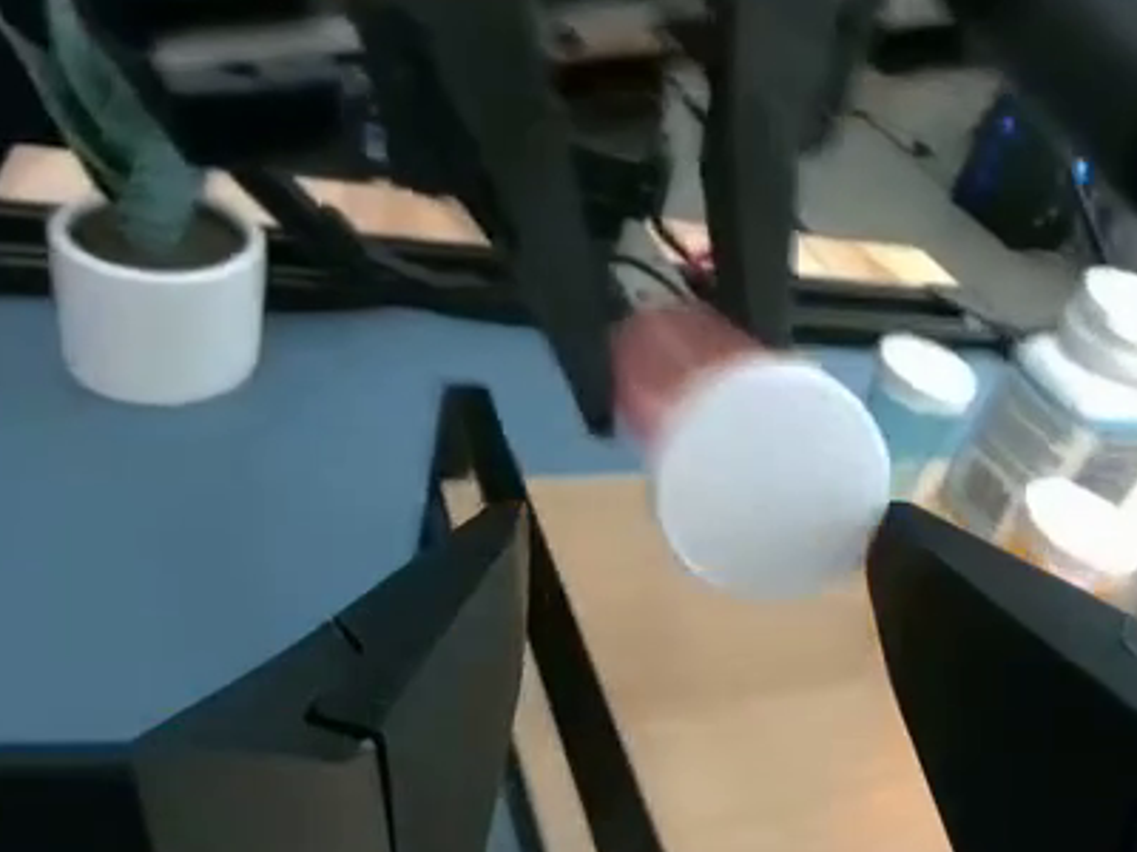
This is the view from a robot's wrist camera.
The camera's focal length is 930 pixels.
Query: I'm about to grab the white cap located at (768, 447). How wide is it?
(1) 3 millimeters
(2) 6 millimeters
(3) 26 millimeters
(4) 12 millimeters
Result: 3
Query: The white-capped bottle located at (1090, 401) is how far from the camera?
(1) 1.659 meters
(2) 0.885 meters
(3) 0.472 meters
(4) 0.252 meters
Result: 4
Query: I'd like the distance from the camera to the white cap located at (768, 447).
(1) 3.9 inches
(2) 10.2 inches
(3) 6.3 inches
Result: 1
